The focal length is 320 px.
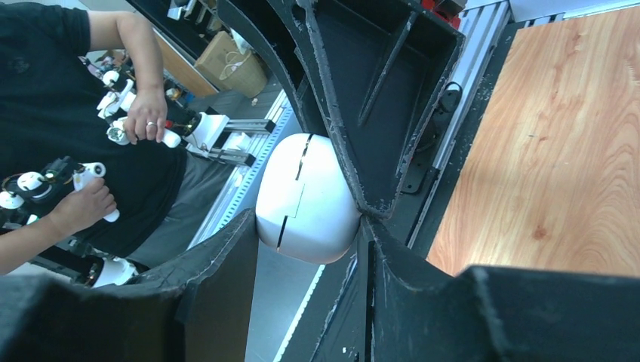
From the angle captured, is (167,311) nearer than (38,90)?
Yes

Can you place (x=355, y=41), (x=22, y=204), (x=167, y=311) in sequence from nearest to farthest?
(x=167, y=311) → (x=355, y=41) → (x=22, y=204)

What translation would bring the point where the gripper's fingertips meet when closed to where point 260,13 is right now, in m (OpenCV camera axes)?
(-0.020, -0.095, 0.001)

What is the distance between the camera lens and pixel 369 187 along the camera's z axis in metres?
0.12

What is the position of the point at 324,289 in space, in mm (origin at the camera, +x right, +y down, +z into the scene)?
(12, 174, 511)

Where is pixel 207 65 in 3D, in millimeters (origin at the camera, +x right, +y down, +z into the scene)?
(-1123, -1169, 3331)

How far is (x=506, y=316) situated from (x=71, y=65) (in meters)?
1.02

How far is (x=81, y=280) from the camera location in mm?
907

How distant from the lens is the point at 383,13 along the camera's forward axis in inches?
4.88

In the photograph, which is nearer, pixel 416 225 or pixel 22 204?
pixel 416 225

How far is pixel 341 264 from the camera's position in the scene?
0.51 m

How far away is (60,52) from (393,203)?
3.192 ft

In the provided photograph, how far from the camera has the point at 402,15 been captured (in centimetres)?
12.2

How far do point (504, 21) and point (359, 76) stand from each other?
605 mm

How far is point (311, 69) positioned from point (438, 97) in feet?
0.17

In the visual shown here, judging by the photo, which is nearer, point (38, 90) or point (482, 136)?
point (482, 136)

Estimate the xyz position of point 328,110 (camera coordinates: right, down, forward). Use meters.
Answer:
(0.005, -0.026, 0.122)

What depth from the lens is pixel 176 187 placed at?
93.3cm

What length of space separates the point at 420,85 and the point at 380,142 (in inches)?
1.18

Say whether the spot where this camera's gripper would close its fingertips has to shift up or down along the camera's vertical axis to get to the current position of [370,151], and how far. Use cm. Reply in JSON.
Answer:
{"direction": "up", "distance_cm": 2.8}

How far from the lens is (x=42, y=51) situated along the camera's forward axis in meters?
0.74

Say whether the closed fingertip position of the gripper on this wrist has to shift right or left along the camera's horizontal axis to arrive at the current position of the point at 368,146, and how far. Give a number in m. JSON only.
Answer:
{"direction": "right", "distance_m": 0.026}

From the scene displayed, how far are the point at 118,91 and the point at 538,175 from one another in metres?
0.91

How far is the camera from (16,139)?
70.4cm

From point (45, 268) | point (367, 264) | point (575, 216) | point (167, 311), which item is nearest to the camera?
point (167, 311)

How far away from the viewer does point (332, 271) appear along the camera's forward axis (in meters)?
0.52

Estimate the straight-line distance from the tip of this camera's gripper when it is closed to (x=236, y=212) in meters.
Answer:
0.69
